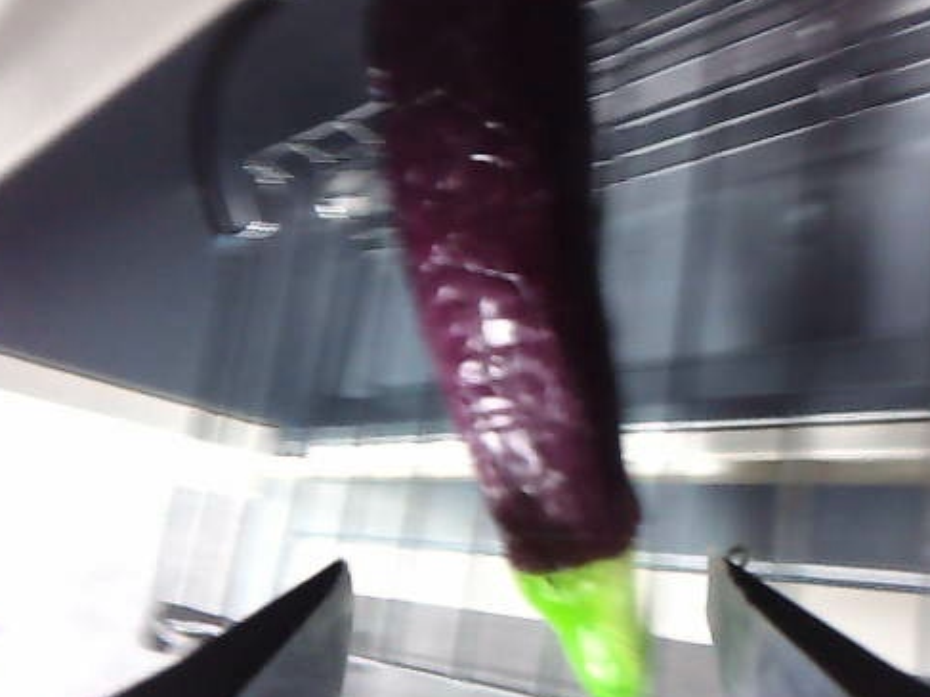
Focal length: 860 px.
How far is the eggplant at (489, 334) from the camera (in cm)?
14.3
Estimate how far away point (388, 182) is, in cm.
14.4
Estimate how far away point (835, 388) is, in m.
0.19
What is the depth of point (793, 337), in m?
0.20
